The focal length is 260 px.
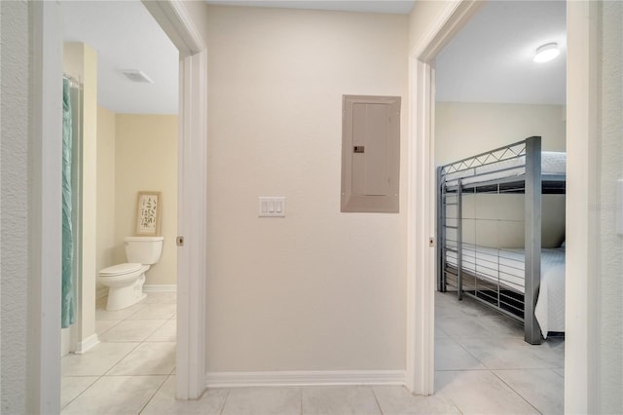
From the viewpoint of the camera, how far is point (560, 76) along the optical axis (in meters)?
2.85

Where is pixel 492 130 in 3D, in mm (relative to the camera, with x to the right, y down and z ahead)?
(2433, -1043, 3488)

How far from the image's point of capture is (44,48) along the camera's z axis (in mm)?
545

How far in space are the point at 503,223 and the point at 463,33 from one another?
2.45 metres

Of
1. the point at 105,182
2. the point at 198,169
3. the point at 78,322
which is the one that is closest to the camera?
the point at 198,169

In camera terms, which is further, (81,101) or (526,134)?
(526,134)

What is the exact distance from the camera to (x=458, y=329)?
2.40 metres

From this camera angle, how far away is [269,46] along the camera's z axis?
1.59m

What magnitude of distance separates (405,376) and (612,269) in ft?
4.56

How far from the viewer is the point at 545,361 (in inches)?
74.6

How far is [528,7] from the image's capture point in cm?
180

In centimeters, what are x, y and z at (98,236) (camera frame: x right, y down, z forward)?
(-261, 35, 318)

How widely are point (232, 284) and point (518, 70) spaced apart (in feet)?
11.3

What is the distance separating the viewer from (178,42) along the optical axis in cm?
138

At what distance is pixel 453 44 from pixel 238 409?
10.1 feet

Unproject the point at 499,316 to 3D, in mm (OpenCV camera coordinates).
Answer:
(1974, 1137, 2713)

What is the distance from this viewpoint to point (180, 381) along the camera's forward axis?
1.47 metres

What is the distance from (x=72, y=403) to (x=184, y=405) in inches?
25.9

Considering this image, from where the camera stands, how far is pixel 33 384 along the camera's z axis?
21.6 inches

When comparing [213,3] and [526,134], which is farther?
[526,134]

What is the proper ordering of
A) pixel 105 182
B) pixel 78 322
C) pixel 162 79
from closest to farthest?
pixel 78 322, pixel 162 79, pixel 105 182

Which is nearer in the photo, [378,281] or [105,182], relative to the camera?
[378,281]

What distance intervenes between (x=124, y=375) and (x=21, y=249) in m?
1.68
